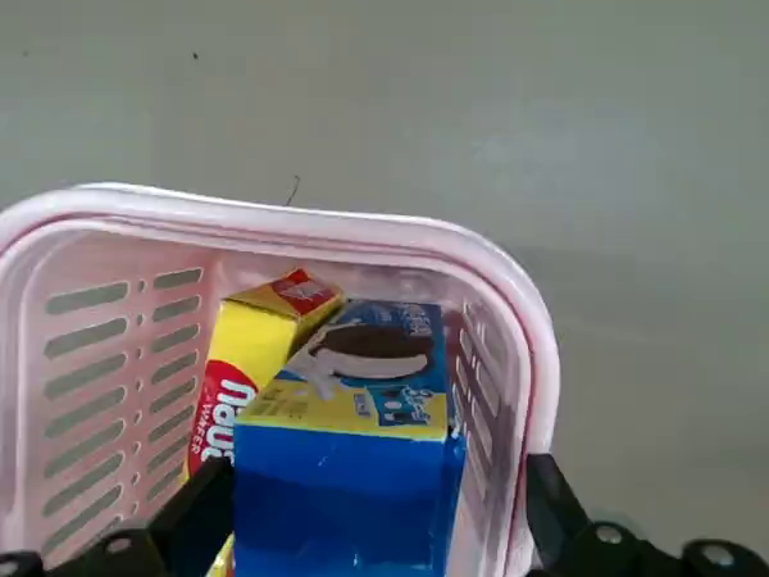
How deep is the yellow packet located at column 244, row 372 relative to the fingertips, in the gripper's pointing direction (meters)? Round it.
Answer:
approximately 0.07 m
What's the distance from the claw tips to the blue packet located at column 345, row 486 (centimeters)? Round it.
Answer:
approximately 2 cm
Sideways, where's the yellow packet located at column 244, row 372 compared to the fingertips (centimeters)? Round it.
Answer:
7 cm left
